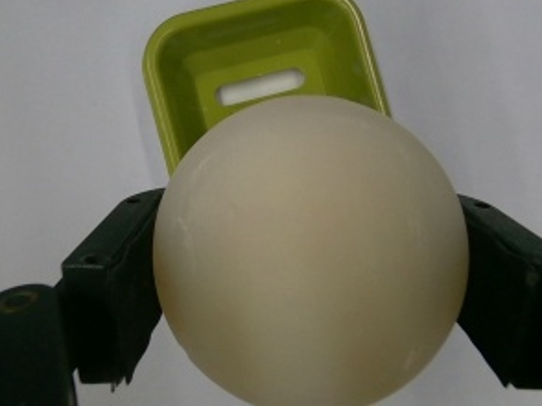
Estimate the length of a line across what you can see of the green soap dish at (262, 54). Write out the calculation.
Real size ≈ 9.4 cm
Edge pixels: (150, 100), (369, 41)
Apparent size = √((369 - 150)² + (100 - 41)²) = 227 px
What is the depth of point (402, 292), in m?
0.074
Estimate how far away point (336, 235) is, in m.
0.072
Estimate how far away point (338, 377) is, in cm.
7.3
